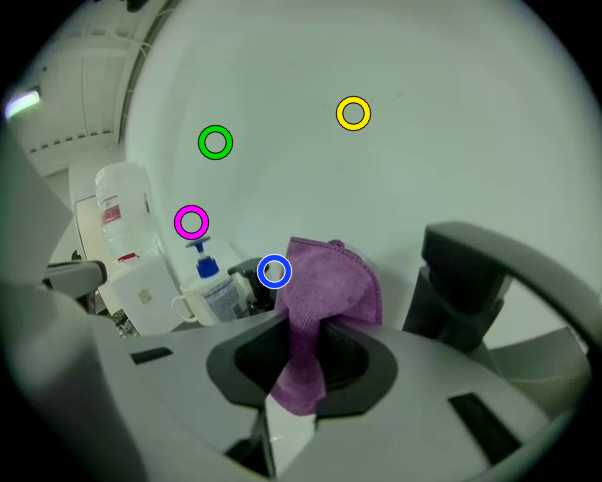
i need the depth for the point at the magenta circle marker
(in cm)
It's 27.2 centimeters away.
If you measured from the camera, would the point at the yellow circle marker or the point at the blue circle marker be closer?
Going with the point at the yellow circle marker.
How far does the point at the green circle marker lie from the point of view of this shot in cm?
Its depth is about 16.6 centimeters.
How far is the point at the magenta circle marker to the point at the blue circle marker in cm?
Close to 24.1 centimeters.
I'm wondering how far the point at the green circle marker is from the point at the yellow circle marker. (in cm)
About 18.9 centimeters.
